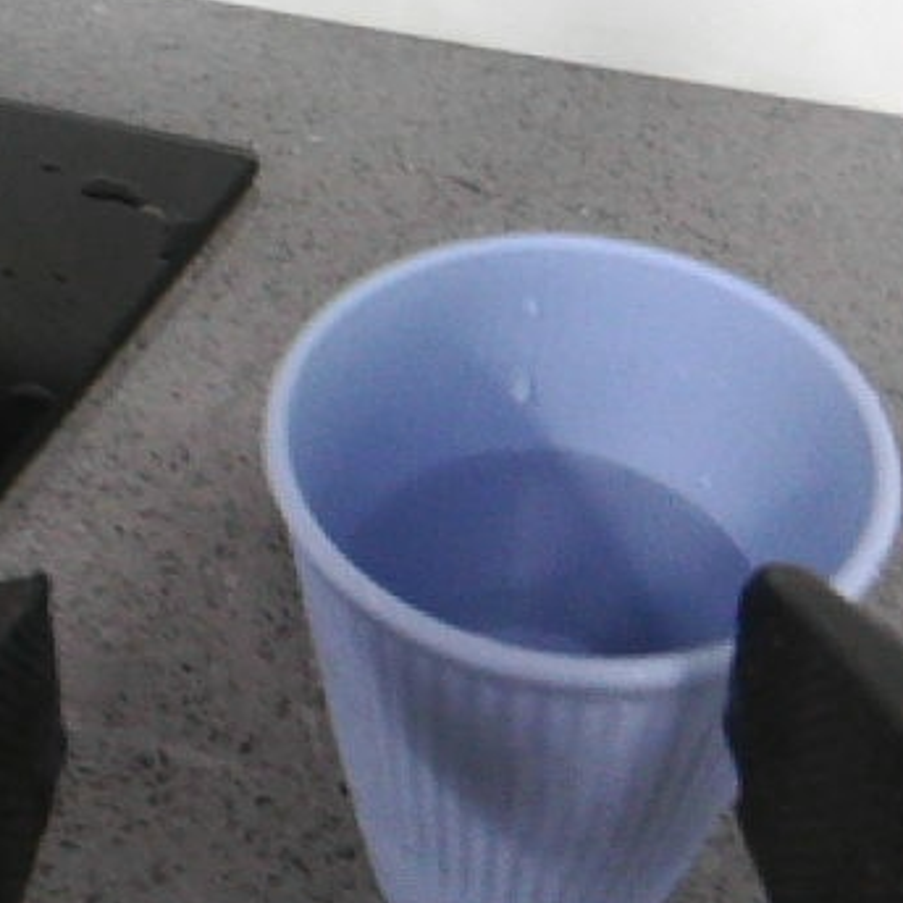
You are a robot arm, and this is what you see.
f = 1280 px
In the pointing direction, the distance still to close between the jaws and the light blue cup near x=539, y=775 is 1.2 inches.
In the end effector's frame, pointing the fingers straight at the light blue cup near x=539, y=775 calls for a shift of 0.6 inches right and 1.5 inches down.
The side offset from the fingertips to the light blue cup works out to 0.6 inches right.
